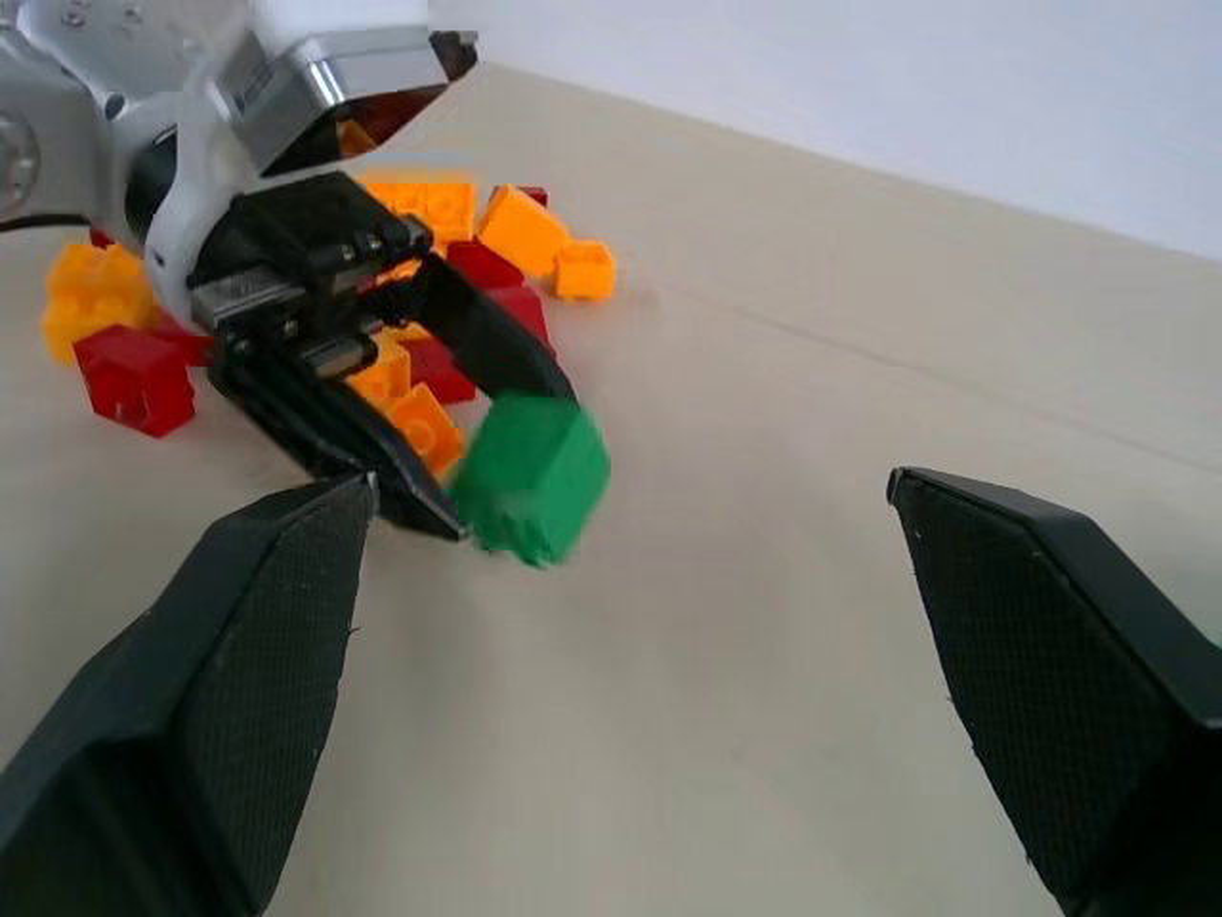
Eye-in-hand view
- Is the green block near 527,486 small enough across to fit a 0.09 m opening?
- yes
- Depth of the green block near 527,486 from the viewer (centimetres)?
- 21.0 cm
